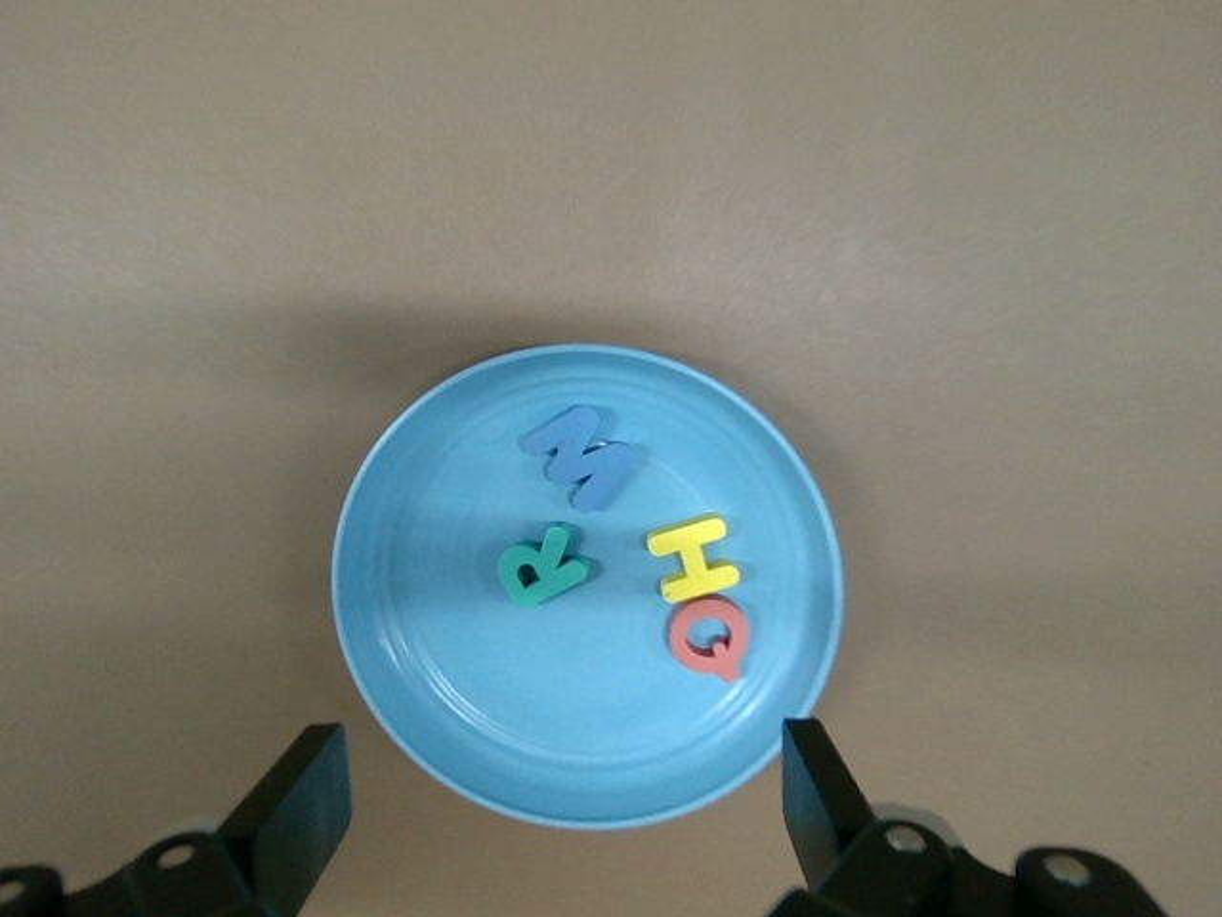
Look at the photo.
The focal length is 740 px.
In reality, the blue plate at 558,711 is 195 mm wide.
